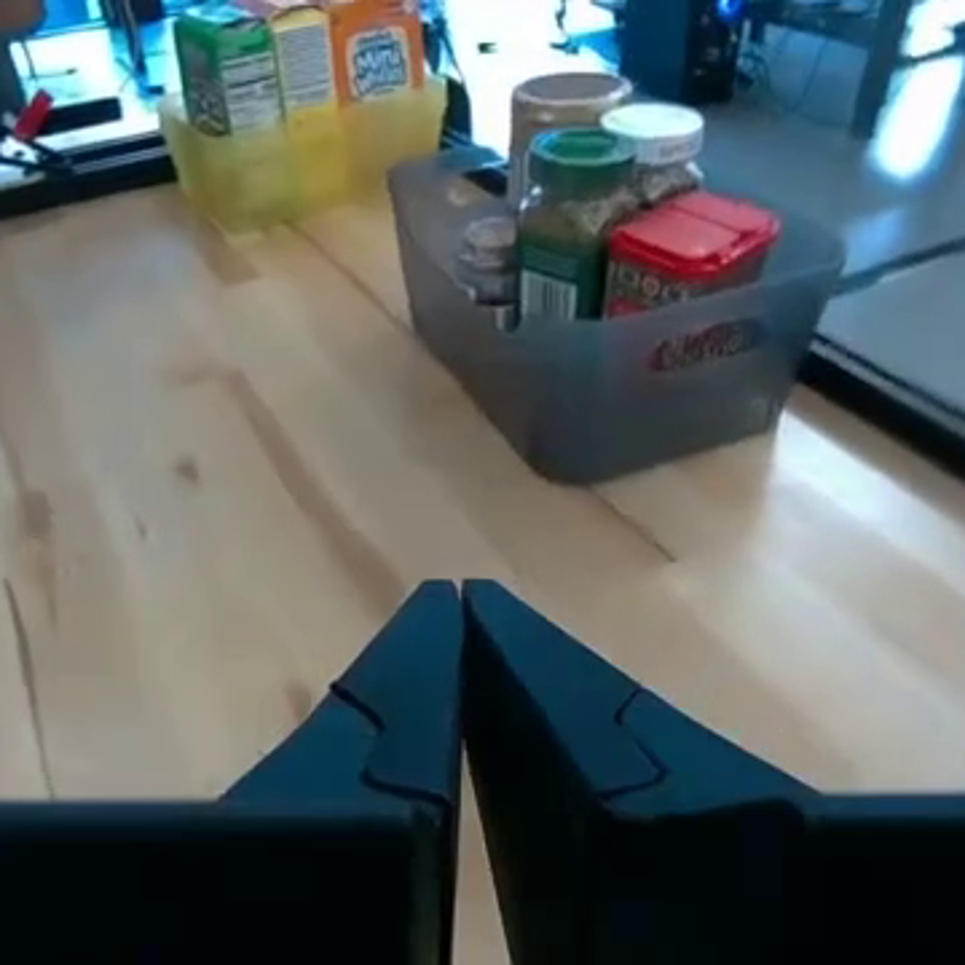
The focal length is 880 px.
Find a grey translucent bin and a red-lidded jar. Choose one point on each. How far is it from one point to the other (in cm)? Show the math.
Grey translucent bin: at (631, 390), depth ≈ 33.6 cm
Red-lidded jar: at (692, 250), depth ≈ 34.1 cm
Offset in the image plane ≈ 6.1 cm
Depth offset = 34.1 − 33.6 = 0.5 cm
Straight-line distance = √(offset in the image plane² + depth offset²) = √(6.1² + 0.5²) = 6.1 cm
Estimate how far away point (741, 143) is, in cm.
301.9
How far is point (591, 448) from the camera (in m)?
0.355
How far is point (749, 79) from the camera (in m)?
3.415
